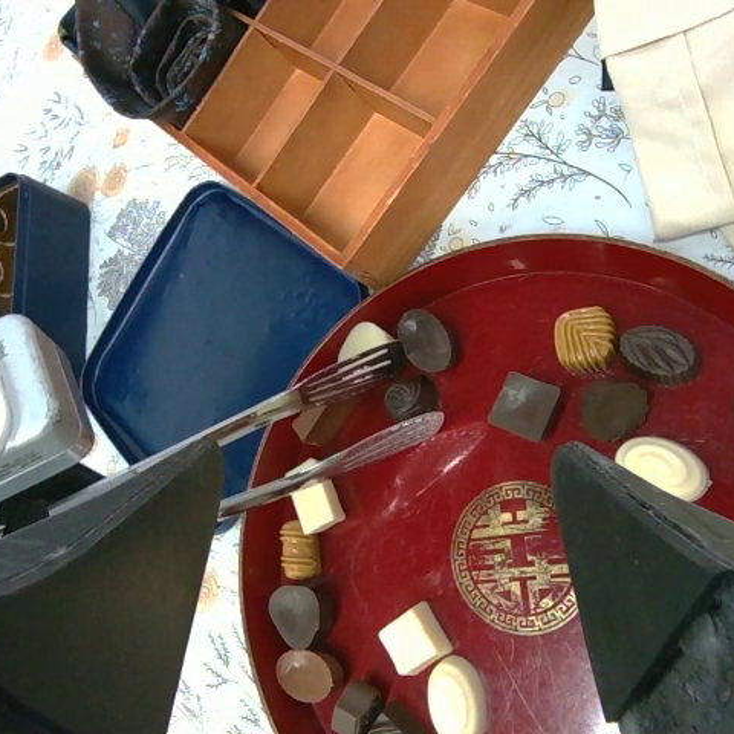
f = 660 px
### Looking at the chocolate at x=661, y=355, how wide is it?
32 millimetres

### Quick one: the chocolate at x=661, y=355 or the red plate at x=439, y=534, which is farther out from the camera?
The red plate

